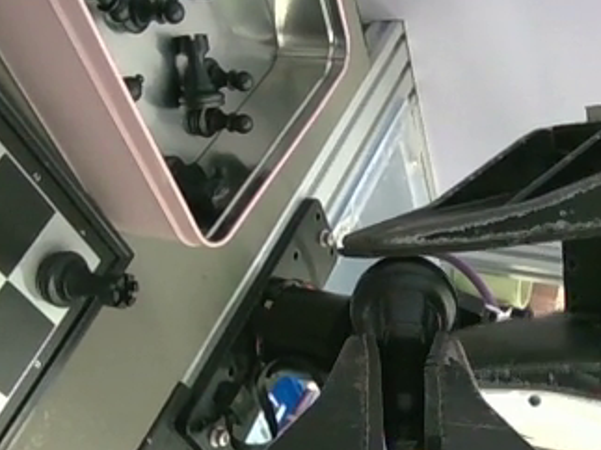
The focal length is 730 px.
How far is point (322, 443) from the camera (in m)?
0.089
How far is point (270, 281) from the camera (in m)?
0.501
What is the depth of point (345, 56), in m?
0.463
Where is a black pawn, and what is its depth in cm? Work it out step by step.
Location: (67, 281)
Edges: (36, 278), (136, 281)
Size in the image = sqrt((136 - 36)^2 + (281 - 278)^2) = 100 px
Real size: about 4.1 cm
Depth = focal length * real size / size in the image = 730 * 4.1 / 100 = 29.9 cm
